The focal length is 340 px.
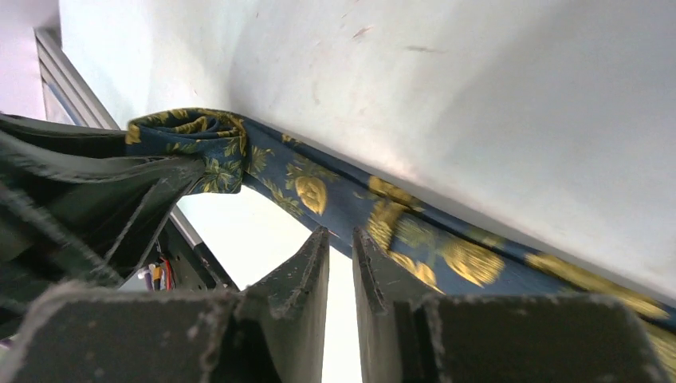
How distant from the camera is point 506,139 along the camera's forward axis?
139 mm

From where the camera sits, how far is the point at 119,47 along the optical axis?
0.315m

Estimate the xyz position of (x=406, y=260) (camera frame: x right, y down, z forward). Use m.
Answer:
(0.032, 0.034, 0.171)

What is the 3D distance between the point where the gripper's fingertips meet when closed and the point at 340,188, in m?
0.041

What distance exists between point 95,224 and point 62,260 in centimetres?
2.2

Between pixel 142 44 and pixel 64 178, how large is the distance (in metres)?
0.224

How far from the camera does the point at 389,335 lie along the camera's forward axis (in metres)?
0.046

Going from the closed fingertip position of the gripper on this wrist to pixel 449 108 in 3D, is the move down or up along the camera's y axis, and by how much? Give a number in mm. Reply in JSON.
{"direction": "up", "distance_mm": 54}

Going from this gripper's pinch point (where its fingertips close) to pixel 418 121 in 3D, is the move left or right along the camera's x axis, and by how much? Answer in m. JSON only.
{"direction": "right", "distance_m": 0.037}

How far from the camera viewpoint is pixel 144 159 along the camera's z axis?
16.7 cm

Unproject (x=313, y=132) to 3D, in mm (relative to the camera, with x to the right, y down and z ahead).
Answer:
(-16, -35, 201)

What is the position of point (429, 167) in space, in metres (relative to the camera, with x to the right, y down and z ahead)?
(0.042, -0.011, 0.164)

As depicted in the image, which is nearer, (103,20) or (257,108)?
(257,108)

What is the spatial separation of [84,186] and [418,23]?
15.0 centimetres

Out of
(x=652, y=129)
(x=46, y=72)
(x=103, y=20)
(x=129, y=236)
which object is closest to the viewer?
(x=652, y=129)

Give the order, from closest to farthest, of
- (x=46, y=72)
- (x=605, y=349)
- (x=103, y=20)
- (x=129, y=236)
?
(x=605, y=349) < (x=129, y=236) < (x=103, y=20) < (x=46, y=72)

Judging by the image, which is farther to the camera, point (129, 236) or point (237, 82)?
point (237, 82)

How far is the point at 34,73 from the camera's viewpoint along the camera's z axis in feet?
1.576

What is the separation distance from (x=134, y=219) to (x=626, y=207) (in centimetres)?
20.8

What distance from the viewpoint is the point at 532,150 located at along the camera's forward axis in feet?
0.440

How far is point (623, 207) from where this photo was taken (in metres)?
0.122

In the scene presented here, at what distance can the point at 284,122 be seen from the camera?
21.3 cm

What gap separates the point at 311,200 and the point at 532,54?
0.128 meters

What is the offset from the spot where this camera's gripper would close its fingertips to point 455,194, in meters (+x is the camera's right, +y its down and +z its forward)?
(0.054, -0.017, 0.010)

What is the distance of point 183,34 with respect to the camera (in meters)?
0.250

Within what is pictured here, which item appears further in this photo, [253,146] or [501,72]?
[253,146]

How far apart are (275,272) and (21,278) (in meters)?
0.093
